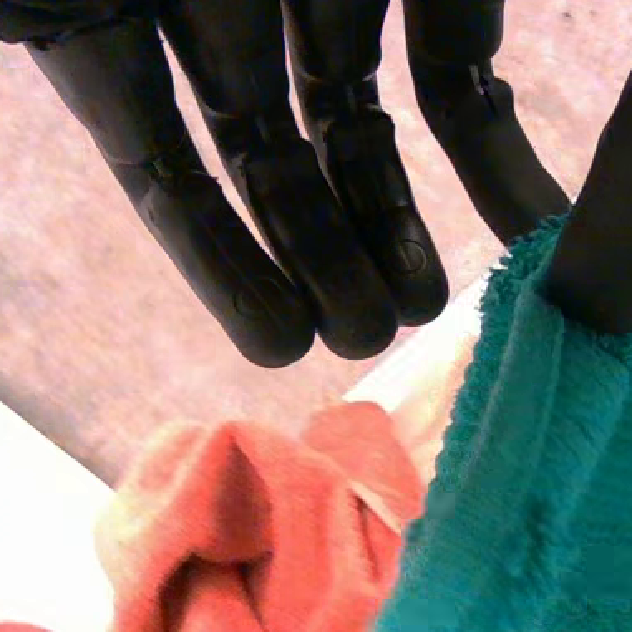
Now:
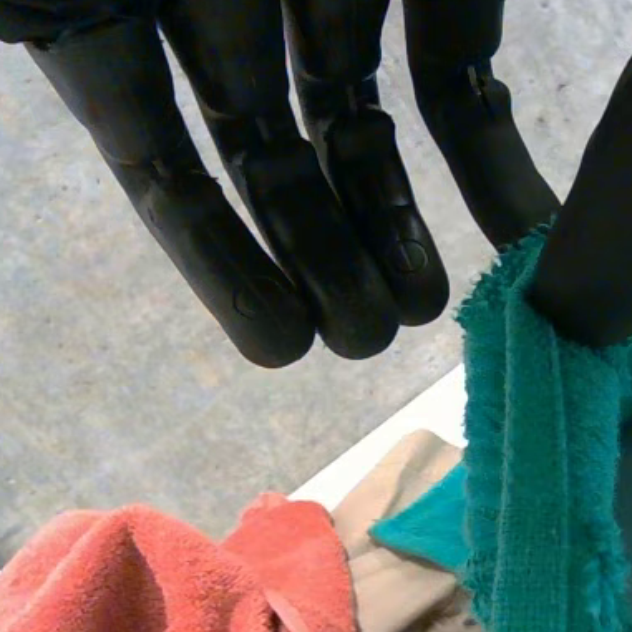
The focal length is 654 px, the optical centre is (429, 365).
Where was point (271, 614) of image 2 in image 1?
[356, 498]
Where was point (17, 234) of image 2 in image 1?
[71, 169]
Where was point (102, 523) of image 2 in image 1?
[210, 432]
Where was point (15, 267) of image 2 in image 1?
[74, 202]
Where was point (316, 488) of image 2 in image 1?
[366, 390]
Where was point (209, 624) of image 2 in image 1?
[308, 508]
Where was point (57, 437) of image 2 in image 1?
[129, 357]
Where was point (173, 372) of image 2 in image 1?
hidden
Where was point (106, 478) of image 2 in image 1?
[177, 391]
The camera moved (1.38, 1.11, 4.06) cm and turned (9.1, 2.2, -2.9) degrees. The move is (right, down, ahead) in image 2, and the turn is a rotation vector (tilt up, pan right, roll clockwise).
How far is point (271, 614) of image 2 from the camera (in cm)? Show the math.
Same point in image 1: (356, 498)
Lens distortion: small
Corrected for the turn = (356, 498) rotated by (-9.1, -2.2, 2.9) degrees = (317, 607)
Parallax in x = 317 - 271 = 46 px
Pixels from centre = 317 - 429 = -112 px
Depth = (focal length * move right - pixels from centre * move ahead) / parallax = (654 * 1.38 - (-112) * 4.06) / 46 = (902.52 - (-454.72)) / 46 = 1357.24 / 46 = 29.5 cm
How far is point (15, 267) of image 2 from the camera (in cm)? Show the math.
Same point in image 1: (74, 202)
Lens distortion: small
Corrected for the turn = (74, 202) rotated by (-9.1, -2.2, 2.9) degrees = (58, 289)
Parallax in x = 58 - 15 = 43 px
Pixels from centre = 58 - 429 = -371 px
Depth = (focal length * move right - pixels from centre * move ahead) / parallax = (654 * 1.38 - (-371) * 4.06) / 43 = (902.52 - (-1506.26)) / 43 = 2408.78 / 43 = 56.0 cm
